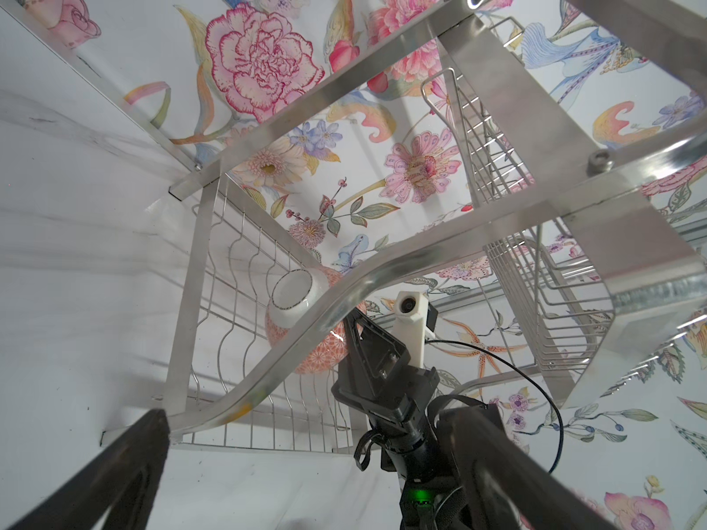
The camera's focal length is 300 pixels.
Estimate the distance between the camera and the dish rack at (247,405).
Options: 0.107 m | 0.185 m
0.185 m

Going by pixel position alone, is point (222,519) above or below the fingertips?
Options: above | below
below

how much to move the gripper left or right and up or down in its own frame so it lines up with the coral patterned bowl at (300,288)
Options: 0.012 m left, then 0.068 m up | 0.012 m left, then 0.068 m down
0.012 m left, then 0.068 m down

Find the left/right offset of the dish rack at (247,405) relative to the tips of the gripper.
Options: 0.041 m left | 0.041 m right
0.041 m left

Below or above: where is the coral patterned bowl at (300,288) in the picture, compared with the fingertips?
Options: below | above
above

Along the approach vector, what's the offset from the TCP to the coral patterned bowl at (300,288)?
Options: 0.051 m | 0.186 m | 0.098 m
0.186 m

